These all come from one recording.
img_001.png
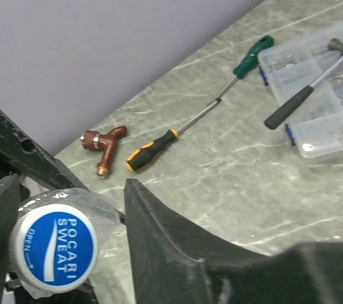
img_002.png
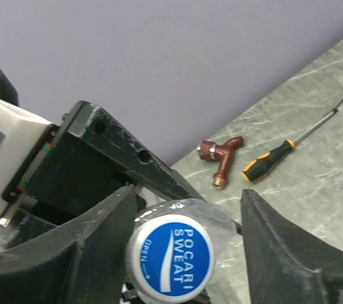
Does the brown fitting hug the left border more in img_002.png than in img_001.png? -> no
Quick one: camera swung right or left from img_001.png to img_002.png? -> left
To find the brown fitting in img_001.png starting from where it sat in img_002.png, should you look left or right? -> left
